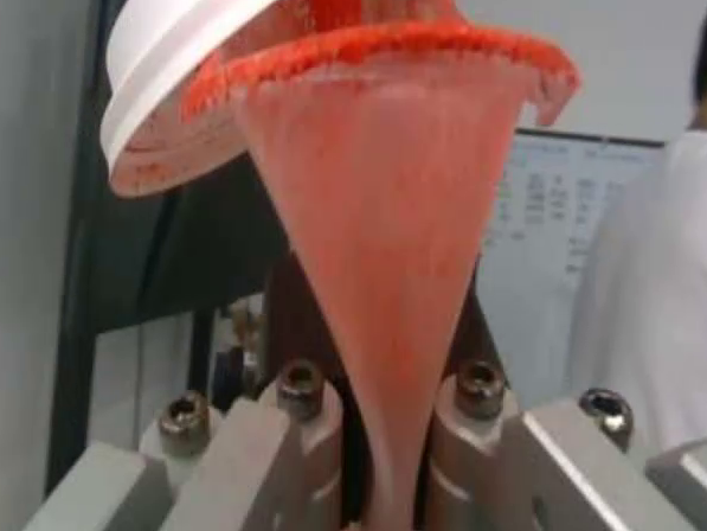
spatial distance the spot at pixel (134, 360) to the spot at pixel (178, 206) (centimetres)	36.1
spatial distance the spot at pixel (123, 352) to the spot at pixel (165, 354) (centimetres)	18.3
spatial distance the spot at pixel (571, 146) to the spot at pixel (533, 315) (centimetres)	52.0
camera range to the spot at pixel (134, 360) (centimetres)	103.5
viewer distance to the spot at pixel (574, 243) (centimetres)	231.1
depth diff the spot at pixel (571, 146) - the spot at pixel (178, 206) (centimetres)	152.0
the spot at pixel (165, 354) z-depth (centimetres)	116.9
